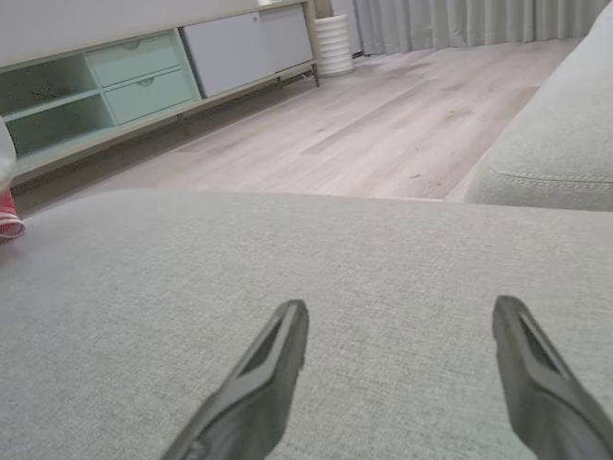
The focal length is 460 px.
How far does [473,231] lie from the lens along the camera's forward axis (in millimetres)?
257

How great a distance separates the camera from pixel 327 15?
10.663 ft

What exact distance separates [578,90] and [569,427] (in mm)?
589

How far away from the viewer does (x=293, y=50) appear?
9.297 feet

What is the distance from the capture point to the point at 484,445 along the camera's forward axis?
12.5 cm

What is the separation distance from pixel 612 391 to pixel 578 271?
77mm

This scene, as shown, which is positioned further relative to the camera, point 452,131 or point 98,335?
point 452,131

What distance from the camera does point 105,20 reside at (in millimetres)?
2389

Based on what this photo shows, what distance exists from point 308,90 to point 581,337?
2941mm

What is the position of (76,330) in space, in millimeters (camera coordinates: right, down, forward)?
(-117, 53, 256)

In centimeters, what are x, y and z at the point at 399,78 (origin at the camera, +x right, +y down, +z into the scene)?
(55.8, -90.0, 278.4)

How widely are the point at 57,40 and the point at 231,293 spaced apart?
7.827ft

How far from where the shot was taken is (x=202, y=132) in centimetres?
249.5

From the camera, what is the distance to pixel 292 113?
2.496 metres

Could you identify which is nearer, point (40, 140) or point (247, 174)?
point (247, 174)

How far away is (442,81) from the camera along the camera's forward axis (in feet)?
8.043

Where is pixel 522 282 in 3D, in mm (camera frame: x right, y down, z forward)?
(96, 23, 192)

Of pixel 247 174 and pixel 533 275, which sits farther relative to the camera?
pixel 247 174

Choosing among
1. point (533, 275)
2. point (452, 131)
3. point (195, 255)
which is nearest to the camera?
point (533, 275)

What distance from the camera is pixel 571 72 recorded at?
652mm

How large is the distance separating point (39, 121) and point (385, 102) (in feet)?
4.819

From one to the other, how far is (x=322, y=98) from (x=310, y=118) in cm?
42.9

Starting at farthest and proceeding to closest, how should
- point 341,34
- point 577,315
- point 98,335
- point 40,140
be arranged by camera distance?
point 341,34 → point 40,140 → point 98,335 → point 577,315
